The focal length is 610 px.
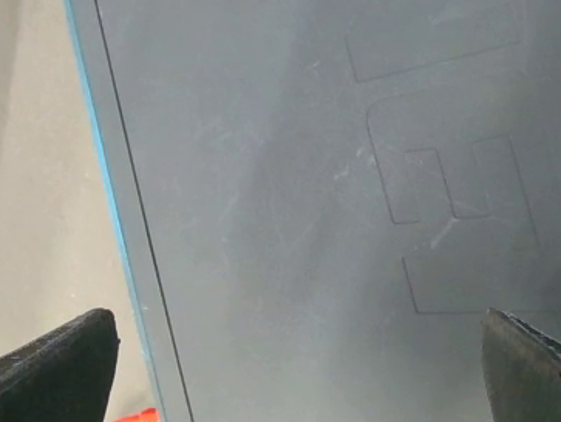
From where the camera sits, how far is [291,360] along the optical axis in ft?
0.653

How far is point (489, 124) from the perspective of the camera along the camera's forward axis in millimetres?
156

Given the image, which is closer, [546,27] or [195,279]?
[546,27]

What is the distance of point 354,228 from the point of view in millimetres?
182

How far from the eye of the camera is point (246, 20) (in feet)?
0.669

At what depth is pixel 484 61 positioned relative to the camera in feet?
0.513

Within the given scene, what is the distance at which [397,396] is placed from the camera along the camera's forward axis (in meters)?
0.175

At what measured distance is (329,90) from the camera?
0.608ft

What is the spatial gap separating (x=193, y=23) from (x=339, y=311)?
113 millimetres

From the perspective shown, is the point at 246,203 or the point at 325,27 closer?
the point at 325,27

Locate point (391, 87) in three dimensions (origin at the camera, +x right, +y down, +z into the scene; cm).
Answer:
(3.2, -3.5, 17.3)

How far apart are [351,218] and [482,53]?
0.059 meters

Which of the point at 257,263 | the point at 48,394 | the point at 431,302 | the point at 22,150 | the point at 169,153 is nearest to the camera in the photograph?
the point at 48,394

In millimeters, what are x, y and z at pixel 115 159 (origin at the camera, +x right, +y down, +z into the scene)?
(-66, -20, 248)

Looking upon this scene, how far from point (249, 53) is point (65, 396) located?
127 mm

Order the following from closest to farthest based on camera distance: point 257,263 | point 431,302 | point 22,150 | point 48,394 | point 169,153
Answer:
point 48,394, point 431,302, point 257,263, point 169,153, point 22,150

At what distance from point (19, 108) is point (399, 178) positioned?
0.271 metres

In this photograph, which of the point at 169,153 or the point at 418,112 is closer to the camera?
the point at 418,112

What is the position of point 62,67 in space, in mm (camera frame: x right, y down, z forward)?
(-117, -77, 336)

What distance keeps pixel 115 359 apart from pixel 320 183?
8.0 cm

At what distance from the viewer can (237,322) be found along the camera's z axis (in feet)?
0.697

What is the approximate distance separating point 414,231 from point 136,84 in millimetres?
127

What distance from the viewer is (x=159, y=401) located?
24.0 cm
